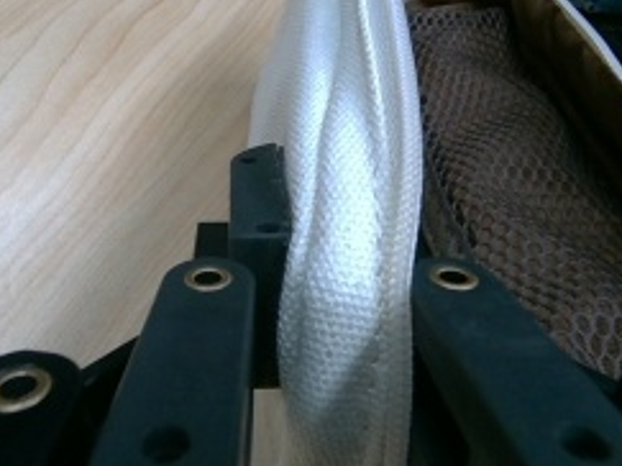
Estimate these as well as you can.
Given 100 mm, is point x=221, y=134 nearer the camera than that? Answer: no
Could you estimate how far point x=408, y=385 is from the camera? Tell me briefly. Answer: I'd estimate 78 mm.
From where this photo was taken, how far away is point x=500, y=300? Tell me briefly. Answer: About 77 mm.
Taking depth into account, what's the distance between point x=408, y=385 and point x=221, y=134? Tell me briefly. Answer: My estimate is 177 mm.
Of point x=8, y=364 and point x=52, y=244, which sits deeper in the scene? Tell me briefly. Answer: It's point x=52, y=244.
Depth of point x=374, y=139 from the viewer? Tell me briefly. Answer: Approximately 94 mm.
Now find how far point x=374, y=139 is from point x=52, y=244. Tell me briefly. Answer: Approximately 130 mm.
Is point x=482, y=78 more distant from the camera than 93 mm? Answer: yes
